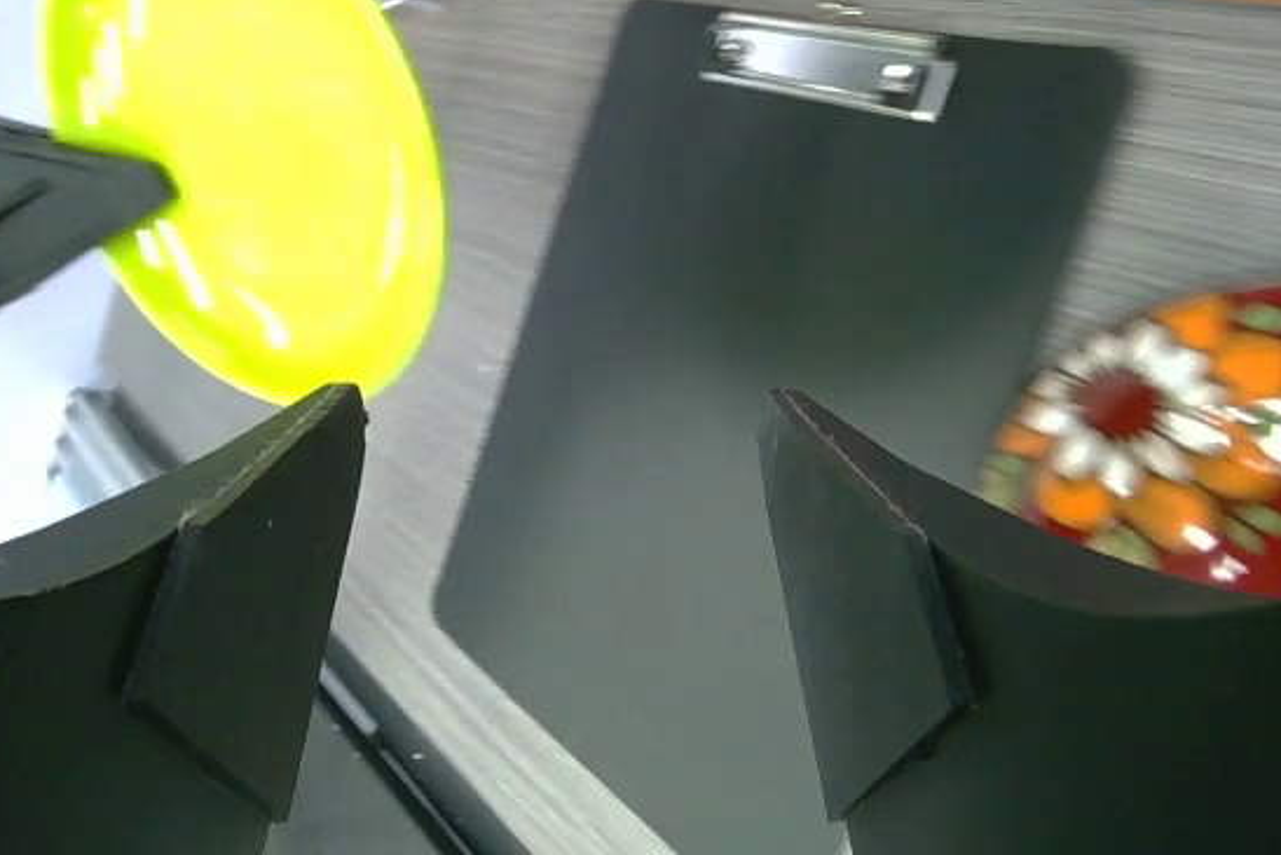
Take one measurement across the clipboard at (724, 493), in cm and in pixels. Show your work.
Real span ≈ 30.4 cm
Opposite edges: (620, 797), (885, 29)
Span in pixels = √((885 − 620)² + (797 − 29)²) = 812 px
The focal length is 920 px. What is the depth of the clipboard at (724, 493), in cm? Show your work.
Distance from the camera = focal length × real span / span in pixels = 920 × 30.4 / 812 = 34.4 cm
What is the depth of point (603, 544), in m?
0.378
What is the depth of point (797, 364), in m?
0.328
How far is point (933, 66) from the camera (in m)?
0.302
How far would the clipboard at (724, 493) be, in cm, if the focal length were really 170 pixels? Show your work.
Distance from the camera = focal length × real span / span in pixels = 170 × 30.4 / 812 = 6.4 cm
